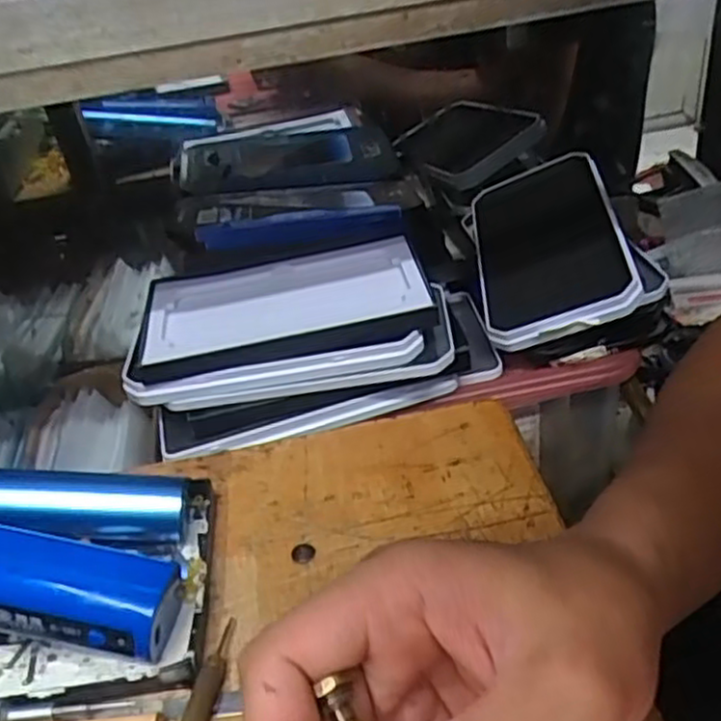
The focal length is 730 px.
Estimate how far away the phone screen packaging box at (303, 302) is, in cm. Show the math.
Opposite edges: (138, 336), (427, 280)
Real size ≈ 17.7 cm
Size in the image = √((427 − 138)² + (336 − 280)²) = 294 px
Distance from the camera = focal length × real size / size in the image = 730 × 17.7 / 294 = 43.9 cm
